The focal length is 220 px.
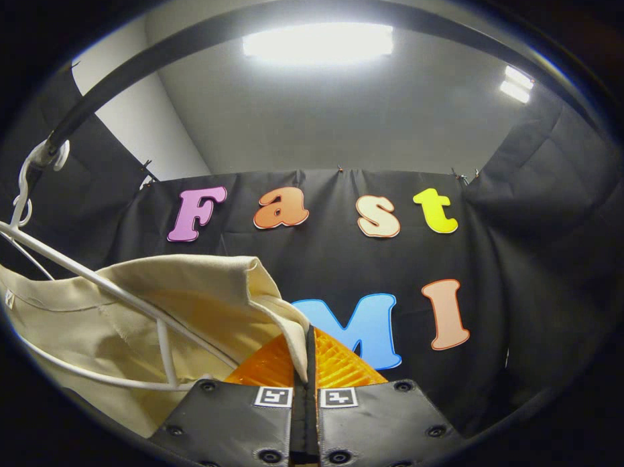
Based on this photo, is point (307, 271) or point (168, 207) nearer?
point (307, 271)

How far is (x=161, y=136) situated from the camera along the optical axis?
159.5 centimetres

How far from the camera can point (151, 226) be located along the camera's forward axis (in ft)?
2.676

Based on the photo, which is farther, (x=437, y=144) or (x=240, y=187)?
(x=437, y=144)

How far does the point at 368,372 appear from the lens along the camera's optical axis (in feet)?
0.267

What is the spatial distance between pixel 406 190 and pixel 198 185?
1.019 metres

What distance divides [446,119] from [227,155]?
2.524 metres

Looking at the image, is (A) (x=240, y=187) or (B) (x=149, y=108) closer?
(A) (x=240, y=187)

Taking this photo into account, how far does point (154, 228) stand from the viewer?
2.662ft

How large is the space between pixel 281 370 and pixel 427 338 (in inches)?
25.86

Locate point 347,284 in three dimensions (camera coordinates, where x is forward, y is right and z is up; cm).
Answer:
(66.8, 11.5, -18.4)

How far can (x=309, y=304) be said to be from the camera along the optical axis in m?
0.632

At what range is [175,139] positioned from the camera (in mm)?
1797

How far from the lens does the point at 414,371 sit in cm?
47.0

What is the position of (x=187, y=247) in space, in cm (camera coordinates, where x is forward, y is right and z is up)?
(76.6, -50.3, -6.5)

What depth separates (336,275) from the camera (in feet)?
2.255

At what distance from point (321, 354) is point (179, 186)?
117.8cm
